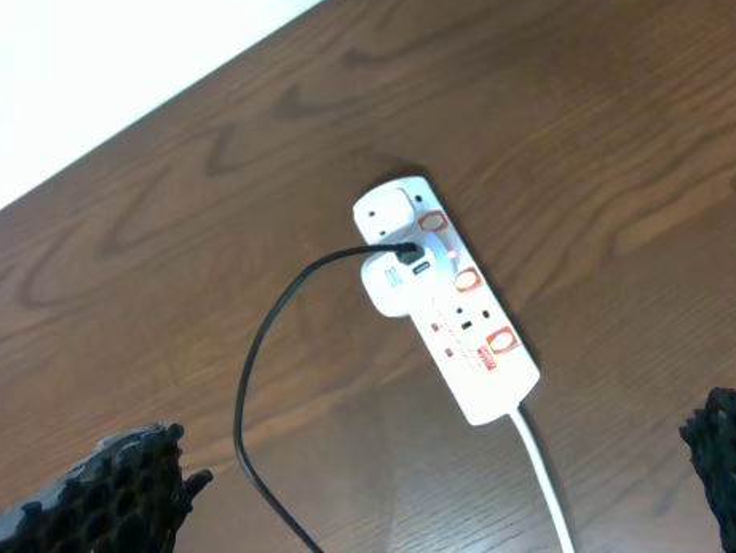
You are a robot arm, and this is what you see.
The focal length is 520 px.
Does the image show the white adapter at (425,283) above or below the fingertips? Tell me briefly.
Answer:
The white adapter at (425,283) appears above the fingertips in the image.
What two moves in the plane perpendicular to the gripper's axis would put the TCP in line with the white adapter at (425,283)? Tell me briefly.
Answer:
Shift 0.3 centimeters to the right and 10.2 centimeters down.
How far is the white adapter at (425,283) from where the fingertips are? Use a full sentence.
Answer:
Right now, the white adapter at (425,283) is 28.9 centimeters from the gripper tips.
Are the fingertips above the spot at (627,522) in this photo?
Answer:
Yes.
